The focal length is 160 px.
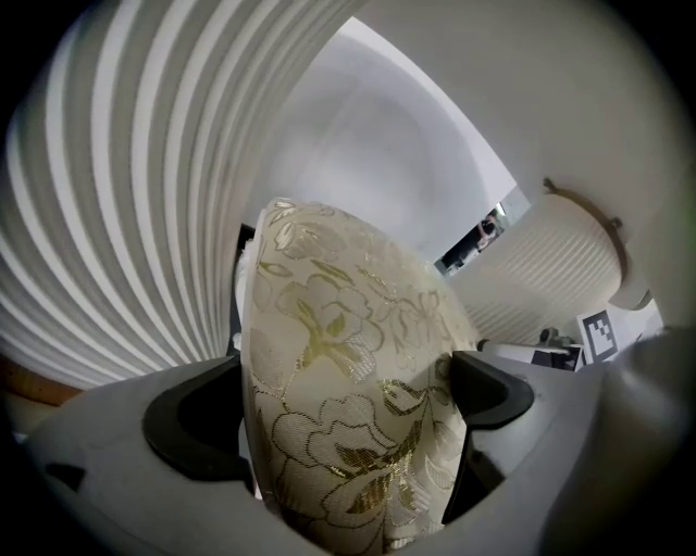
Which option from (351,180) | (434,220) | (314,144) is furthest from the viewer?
(434,220)

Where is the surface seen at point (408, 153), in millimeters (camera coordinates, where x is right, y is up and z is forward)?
(155, 342, 380)

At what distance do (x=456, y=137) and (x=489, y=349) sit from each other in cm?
53.9

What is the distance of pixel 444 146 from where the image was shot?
35.8cm

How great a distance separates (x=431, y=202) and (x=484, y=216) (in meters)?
0.251

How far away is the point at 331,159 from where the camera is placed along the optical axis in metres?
0.382

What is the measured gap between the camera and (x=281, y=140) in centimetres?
33.1

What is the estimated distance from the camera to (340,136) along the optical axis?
343 millimetres

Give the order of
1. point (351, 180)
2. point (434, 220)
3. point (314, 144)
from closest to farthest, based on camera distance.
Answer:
1. point (314, 144)
2. point (351, 180)
3. point (434, 220)

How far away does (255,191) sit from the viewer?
0.414 m

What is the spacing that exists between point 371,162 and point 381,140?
0.064 meters

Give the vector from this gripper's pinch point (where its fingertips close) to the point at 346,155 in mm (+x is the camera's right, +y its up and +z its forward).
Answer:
(-24, 376, 269)

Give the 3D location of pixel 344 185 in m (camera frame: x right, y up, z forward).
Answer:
(-0.024, 0.264, 0.435)

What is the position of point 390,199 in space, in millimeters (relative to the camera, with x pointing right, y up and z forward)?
(119, 240, 473)

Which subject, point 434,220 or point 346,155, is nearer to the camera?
point 346,155

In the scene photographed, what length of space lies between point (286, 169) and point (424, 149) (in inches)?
15.27

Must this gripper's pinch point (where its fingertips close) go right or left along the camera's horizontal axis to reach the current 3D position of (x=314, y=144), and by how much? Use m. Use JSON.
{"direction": "left", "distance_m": 0.105}

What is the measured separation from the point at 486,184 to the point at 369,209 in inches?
16.85

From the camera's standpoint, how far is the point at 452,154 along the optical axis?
0.373 m

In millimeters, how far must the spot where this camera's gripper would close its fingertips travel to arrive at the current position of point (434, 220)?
566

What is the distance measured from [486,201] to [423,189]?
0.271 meters

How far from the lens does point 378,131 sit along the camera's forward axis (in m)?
0.339

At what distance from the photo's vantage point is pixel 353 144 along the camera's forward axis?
0.361m

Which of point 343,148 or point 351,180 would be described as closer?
point 343,148

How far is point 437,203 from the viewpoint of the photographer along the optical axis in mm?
485

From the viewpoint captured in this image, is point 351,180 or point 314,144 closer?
point 314,144
